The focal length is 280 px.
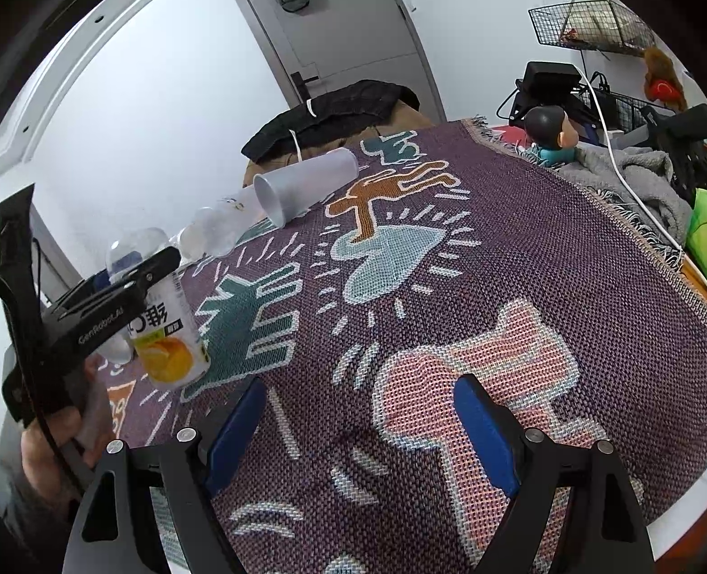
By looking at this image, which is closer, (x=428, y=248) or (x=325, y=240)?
(x=428, y=248)

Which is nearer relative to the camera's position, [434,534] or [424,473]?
[434,534]

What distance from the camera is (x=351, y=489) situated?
11.1 cm

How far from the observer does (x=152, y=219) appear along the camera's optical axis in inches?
67.66

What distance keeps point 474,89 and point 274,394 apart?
1.43 m

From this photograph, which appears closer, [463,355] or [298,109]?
[463,355]

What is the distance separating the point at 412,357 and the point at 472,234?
127 millimetres

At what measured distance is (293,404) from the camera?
163mm

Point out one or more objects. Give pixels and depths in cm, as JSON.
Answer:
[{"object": "purple patterned blanket", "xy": [556, 246], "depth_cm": 16.9}, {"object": "bottle", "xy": [161, 327], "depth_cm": 17.0}]

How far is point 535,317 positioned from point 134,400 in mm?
390

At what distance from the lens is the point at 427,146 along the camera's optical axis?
0.43 m

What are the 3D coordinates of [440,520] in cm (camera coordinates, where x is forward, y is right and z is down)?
(8.6, 3.8, 10.2)

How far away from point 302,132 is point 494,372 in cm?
74.1

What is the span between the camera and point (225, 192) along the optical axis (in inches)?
67.05

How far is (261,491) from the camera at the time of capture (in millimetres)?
123

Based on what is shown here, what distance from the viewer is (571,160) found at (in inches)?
9.33

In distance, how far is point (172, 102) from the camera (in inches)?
48.42

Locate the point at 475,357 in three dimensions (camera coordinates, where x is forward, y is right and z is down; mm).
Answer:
(138, 67, 38)
